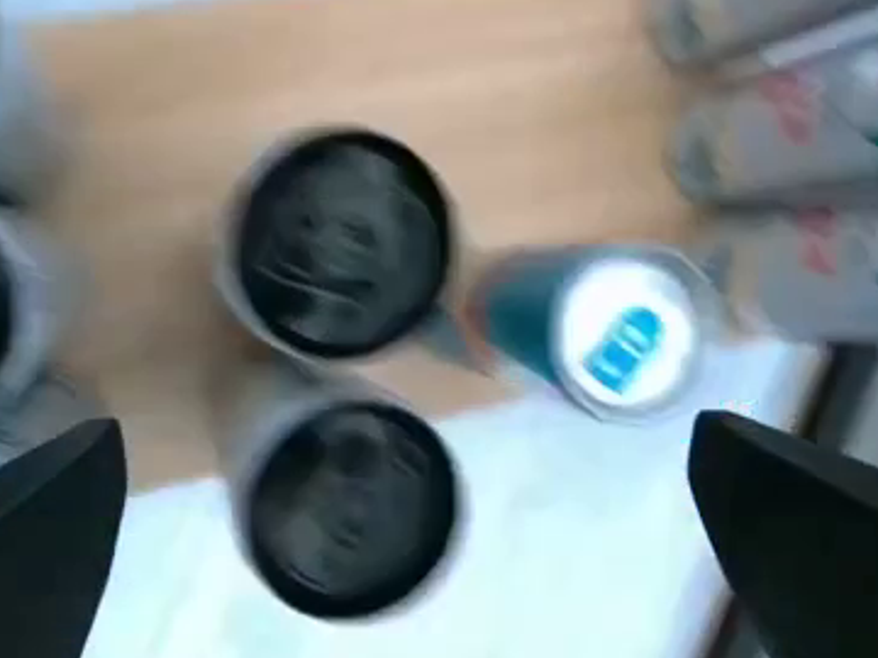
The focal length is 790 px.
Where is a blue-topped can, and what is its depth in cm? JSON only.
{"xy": [586, 315], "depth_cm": 22.4}
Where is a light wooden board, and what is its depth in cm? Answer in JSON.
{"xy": [484, 59], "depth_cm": 35.0}
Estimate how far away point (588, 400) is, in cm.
22.6
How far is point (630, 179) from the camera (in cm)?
36.6
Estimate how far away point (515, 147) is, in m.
0.355
